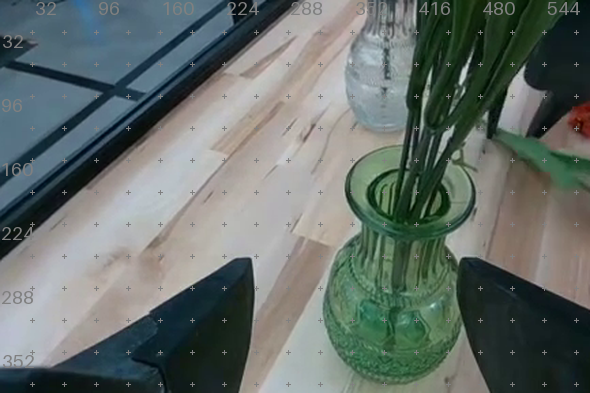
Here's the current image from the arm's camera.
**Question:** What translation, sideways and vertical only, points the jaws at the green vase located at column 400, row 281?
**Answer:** Right 27 mm, down 43 mm

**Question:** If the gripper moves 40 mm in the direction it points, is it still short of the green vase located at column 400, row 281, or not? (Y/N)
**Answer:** Y

